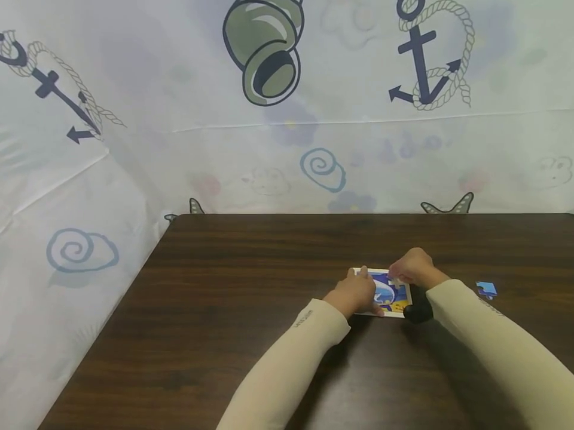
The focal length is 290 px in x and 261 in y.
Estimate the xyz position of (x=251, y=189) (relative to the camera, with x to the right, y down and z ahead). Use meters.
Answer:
(-0.087, -0.070, 0.715)

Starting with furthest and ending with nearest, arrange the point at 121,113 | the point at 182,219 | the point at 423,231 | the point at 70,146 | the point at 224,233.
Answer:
the point at 182,219, the point at 224,233, the point at 423,231, the point at 121,113, the point at 70,146

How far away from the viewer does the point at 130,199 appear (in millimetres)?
614

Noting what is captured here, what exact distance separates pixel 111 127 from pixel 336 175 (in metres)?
0.48

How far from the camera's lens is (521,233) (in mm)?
628

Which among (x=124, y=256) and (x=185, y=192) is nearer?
(x=124, y=256)

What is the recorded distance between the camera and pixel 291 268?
23.62 inches

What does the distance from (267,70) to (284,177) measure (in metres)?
0.25

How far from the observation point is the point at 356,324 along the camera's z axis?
1.632 ft

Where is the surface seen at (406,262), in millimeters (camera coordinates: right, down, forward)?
(201, 88, 471)

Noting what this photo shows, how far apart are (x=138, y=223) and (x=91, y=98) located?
0.916 feet

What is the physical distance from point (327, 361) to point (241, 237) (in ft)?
1.22

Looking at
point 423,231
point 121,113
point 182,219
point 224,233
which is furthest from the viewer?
point 182,219

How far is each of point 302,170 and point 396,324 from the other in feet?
1.30

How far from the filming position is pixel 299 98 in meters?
0.54

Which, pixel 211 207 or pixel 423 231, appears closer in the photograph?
pixel 423 231

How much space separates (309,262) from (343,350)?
20.0 cm

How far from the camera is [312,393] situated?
424mm

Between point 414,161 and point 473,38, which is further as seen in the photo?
point 414,161

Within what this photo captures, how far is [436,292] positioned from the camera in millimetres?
387

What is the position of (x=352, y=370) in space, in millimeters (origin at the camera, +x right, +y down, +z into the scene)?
(102, 267, 440)

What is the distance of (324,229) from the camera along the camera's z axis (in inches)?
28.01

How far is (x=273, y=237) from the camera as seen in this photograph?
2.287 feet
